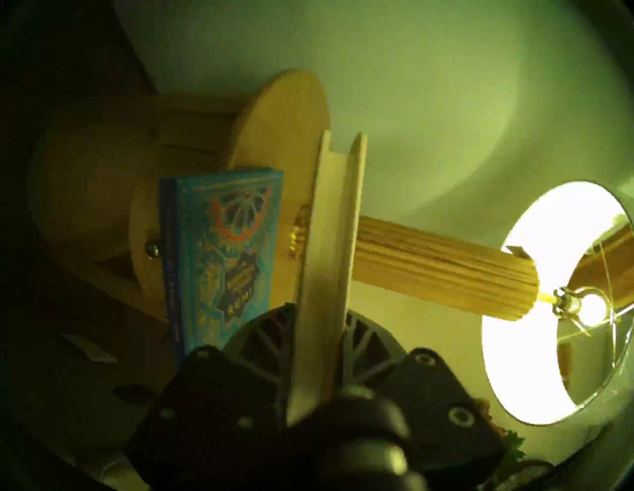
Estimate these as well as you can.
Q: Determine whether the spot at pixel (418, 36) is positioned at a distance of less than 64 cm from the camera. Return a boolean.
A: True
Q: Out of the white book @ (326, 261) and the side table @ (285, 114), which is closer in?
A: The white book
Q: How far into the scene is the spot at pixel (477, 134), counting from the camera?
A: About 51.5 cm
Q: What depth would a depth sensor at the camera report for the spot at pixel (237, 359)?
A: About 7.9 cm
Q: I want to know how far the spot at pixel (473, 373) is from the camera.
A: About 103.0 cm
